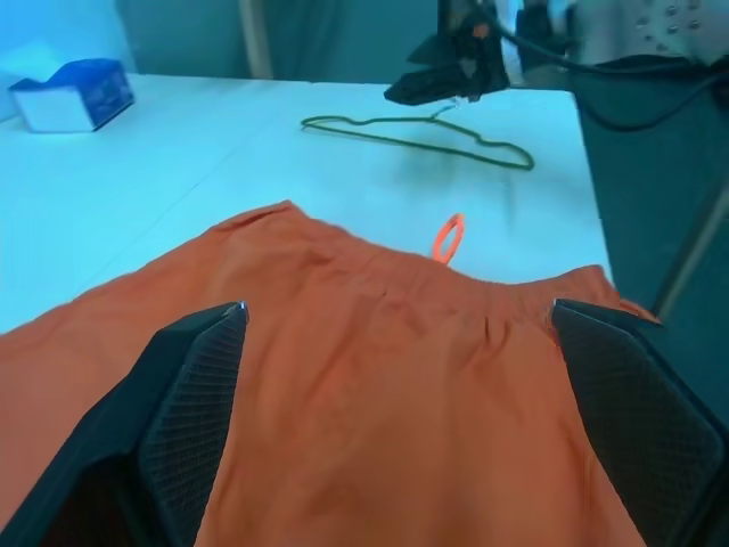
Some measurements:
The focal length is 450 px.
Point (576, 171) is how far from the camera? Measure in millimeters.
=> roughly 442 mm
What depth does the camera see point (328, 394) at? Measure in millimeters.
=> roughly 245 mm
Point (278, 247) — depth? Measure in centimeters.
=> roughly 32.2 cm
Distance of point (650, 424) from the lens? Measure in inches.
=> roughly 2.7 in
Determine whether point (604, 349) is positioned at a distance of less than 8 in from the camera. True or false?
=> true
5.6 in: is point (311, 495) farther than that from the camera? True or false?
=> true
